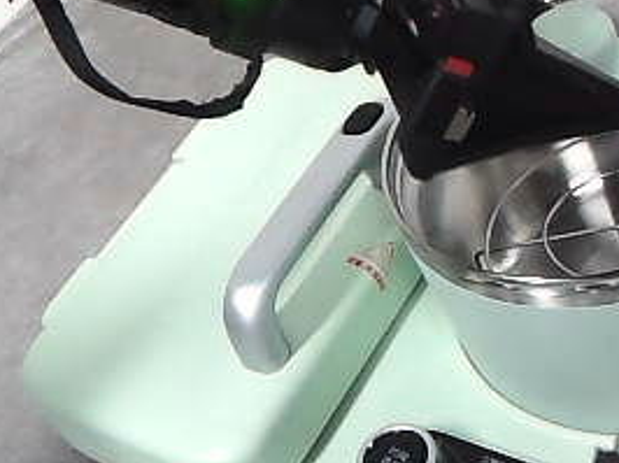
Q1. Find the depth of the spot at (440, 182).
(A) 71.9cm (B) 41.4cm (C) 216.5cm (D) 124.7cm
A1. (B) 41.4cm

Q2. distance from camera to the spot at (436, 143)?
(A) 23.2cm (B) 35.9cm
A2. (B) 35.9cm

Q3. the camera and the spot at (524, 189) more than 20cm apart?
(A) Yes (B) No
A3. (A) Yes

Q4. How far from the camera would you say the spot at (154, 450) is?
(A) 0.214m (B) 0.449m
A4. (B) 0.449m

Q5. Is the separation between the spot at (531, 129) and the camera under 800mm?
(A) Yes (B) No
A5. (A) Yes

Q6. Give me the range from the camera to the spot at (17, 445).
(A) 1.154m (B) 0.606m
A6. (B) 0.606m

